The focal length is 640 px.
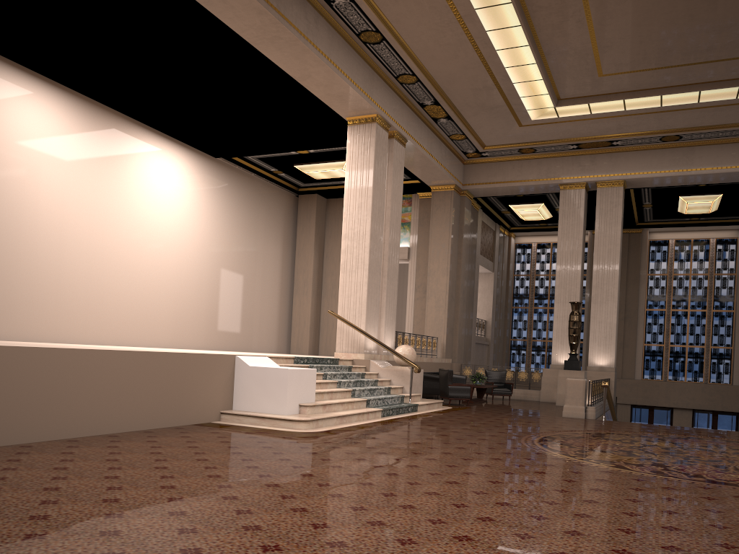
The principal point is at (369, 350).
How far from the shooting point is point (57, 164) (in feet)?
43.3

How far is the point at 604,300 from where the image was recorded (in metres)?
18.0

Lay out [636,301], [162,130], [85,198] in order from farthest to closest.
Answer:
[636,301] > [162,130] > [85,198]

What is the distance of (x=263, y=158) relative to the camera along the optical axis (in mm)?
18080

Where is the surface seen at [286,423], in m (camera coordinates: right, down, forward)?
(-1.13, 1.00, 8.70)

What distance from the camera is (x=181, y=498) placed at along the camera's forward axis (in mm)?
4420

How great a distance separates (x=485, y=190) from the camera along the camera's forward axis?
19672 millimetres

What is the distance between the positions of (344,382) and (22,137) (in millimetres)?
7986

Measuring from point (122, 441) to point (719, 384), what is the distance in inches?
885

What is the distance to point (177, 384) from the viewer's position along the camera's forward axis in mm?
8311

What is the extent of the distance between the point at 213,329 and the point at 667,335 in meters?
16.7

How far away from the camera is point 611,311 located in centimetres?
1787

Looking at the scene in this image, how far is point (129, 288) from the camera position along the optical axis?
49.7ft

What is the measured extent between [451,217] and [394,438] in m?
12.2

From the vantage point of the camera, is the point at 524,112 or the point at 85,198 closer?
the point at 85,198

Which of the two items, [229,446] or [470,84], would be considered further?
[470,84]

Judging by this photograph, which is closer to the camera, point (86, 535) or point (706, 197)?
point (86, 535)

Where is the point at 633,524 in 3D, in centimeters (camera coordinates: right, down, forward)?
(182, 120, 437)

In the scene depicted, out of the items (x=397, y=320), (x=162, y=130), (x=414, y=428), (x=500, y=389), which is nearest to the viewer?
(x=414, y=428)

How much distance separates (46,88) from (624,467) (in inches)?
508

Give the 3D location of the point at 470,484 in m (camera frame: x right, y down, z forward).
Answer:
(0.87, 1.16, 5.46)

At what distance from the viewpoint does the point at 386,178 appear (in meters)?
15.0

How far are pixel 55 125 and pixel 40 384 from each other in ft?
29.2
